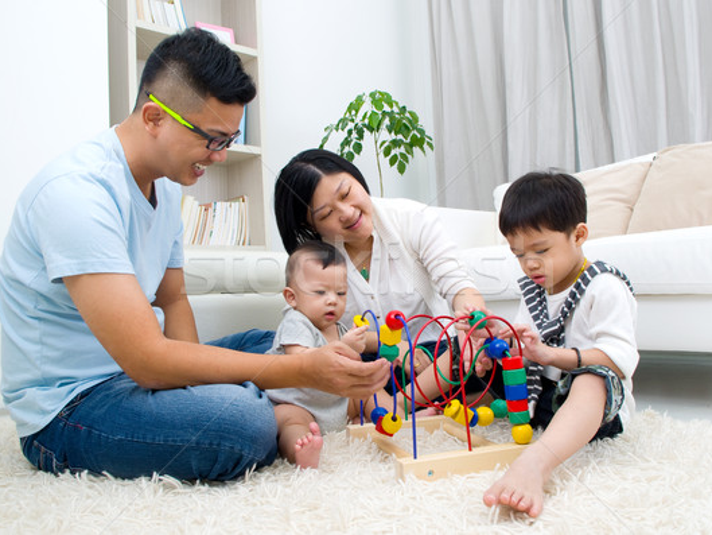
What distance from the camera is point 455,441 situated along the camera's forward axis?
1008 mm

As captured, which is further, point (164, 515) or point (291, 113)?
point (291, 113)

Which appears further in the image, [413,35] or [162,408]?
[413,35]

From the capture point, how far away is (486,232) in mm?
2231

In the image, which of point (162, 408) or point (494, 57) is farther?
point (494, 57)

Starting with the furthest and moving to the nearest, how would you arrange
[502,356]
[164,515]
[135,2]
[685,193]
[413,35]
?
1. [413,35]
2. [135,2]
3. [685,193]
4. [502,356]
5. [164,515]

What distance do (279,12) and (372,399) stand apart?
234 cm

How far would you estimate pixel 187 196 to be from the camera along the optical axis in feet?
8.00

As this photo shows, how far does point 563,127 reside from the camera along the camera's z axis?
2531 mm

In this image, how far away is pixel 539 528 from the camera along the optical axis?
63 cm

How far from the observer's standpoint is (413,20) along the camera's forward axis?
3.38 m

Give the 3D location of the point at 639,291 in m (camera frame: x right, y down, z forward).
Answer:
(0.71, 0.06, 1.41)

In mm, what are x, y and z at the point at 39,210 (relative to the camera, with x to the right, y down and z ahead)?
(-449, -80, 814)

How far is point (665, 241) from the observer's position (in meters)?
1.36

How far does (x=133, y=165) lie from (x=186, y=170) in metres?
0.09

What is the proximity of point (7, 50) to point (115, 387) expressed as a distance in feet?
4.07

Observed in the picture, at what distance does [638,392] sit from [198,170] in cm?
126

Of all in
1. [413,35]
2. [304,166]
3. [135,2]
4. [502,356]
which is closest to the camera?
[502,356]

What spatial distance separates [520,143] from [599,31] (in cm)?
56

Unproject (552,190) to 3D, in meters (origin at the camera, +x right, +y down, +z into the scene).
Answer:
(0.37, -0.15, 1.07)

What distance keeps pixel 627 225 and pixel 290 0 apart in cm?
205

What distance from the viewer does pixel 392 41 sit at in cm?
332

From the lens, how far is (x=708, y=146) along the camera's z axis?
1705 mm
